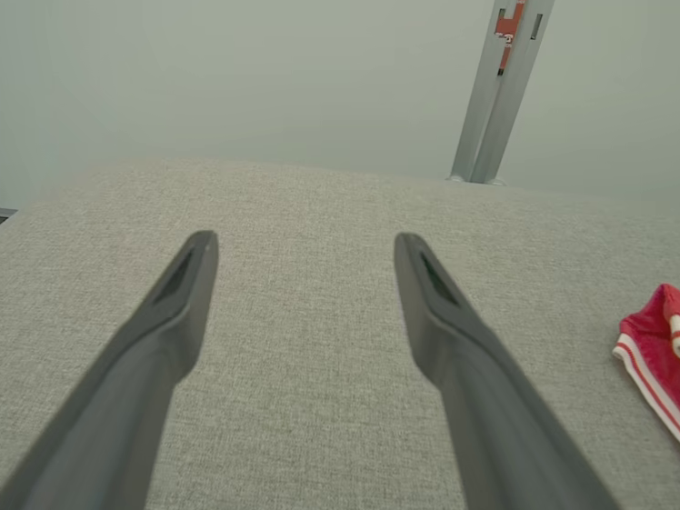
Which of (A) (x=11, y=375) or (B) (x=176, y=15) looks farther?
(B) (x=176, y=15)

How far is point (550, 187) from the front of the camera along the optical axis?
79.9 centimetres

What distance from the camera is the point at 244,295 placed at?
0.911 ft

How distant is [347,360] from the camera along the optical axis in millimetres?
246

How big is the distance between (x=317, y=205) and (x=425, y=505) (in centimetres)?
24.0

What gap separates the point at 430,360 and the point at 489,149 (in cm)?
73.8

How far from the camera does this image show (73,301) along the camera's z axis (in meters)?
0.264

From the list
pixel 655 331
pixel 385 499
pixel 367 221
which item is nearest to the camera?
pixel 385 499

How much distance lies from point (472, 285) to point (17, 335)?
28.1cm

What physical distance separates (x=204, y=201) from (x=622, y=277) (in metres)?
0.322

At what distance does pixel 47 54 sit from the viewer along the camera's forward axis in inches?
25.87

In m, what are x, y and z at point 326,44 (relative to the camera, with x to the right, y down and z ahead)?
(-0.019, -0.322, 0.656)

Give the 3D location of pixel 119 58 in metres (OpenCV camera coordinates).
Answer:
(-0.355, -0.319, 0.664)

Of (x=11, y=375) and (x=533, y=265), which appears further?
(x=533, y=265)

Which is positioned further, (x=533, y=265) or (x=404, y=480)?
(x=533, y=265)

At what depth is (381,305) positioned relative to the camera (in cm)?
28.2

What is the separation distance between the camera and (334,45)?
0.656 m

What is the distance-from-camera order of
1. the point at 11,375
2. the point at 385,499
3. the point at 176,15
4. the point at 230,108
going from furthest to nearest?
the point at 230,108 > the point at 176,15 > the point at 11,375 > the point at 385,499

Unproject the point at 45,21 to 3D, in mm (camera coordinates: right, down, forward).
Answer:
(-464, -370, 627)

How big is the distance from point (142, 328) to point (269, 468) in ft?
0.479

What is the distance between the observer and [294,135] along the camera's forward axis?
2.436 ft

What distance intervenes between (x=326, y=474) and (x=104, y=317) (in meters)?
0.156

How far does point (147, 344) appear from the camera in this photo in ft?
0.240
